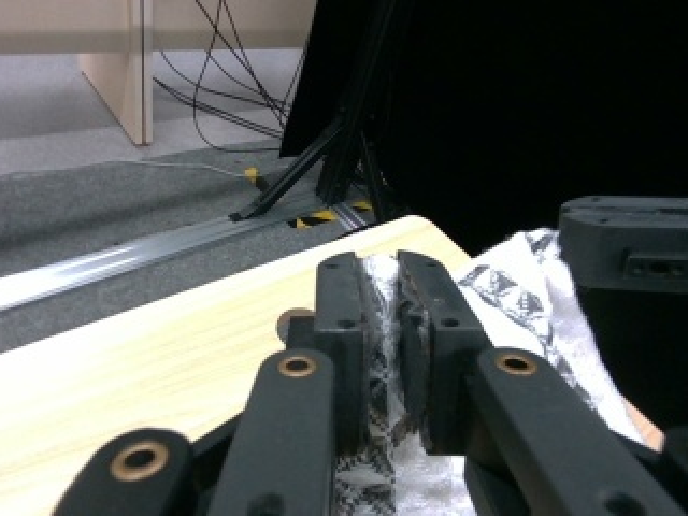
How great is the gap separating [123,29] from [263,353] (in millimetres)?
1253

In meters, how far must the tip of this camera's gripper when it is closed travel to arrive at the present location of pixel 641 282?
0.09

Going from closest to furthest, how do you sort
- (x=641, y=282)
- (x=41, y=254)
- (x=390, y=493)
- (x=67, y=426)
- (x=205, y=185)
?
1. (x=390, y=493)
2. (x=641, y=282)
3. (x=67, y=426)
4. (x=41, y=254)
5. (x=205, y=185)

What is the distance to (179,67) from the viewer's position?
75.77 inches

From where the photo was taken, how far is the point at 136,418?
32.9cm

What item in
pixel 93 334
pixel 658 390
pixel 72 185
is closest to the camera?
pixel 93 334

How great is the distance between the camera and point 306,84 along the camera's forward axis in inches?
52.01

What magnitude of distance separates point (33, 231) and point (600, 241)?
1349 mm

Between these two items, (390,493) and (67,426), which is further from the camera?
(67,426)

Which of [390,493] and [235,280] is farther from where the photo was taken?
[235,280]

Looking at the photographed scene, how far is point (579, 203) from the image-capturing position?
0.16 m

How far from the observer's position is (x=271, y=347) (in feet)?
1.32

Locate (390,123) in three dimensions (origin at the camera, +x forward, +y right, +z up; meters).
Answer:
(1.391, 0.137, 0.401)

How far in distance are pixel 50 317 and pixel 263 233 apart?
597 mm

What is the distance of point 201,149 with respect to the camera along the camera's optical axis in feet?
5.23

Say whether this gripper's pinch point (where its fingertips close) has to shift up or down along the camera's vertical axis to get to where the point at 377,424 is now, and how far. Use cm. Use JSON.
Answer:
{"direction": "down", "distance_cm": 2.3}

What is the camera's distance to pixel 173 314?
398mm

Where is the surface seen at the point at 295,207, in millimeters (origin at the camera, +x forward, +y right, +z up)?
(1517, -158, 164)

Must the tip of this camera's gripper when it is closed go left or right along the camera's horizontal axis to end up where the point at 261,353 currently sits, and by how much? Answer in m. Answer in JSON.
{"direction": "left", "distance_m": 0.079}

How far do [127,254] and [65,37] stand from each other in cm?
58.6

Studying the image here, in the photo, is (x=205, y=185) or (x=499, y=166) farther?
(x=205, y=185)

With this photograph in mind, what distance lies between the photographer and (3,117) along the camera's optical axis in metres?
1.43

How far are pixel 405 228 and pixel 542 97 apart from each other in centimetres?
66.4

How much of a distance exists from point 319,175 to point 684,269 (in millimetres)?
1552

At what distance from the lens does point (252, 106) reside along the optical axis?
6.256ft

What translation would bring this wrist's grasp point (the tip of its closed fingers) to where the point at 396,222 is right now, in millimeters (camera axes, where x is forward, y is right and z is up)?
(461, 56, 51)

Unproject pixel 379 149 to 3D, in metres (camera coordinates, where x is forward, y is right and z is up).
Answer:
(1.457, 0.109, 0.339)
